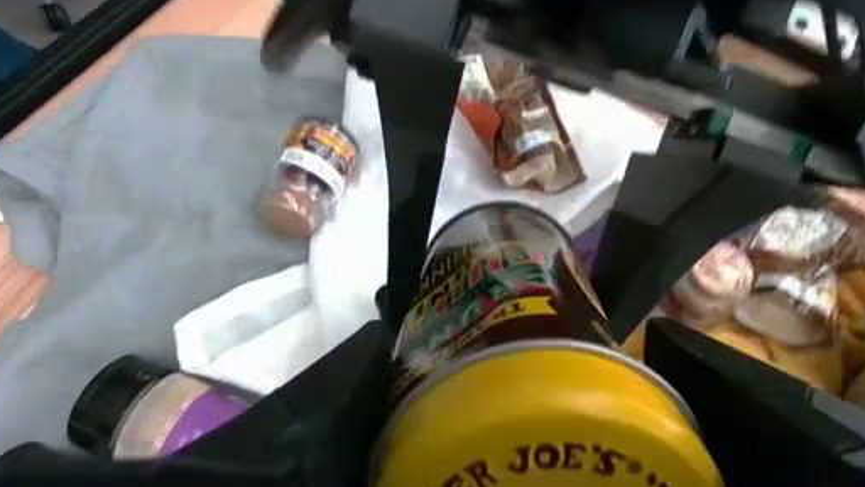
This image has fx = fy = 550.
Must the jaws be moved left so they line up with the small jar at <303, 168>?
Yes
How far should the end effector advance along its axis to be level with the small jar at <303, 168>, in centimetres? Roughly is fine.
19 cm
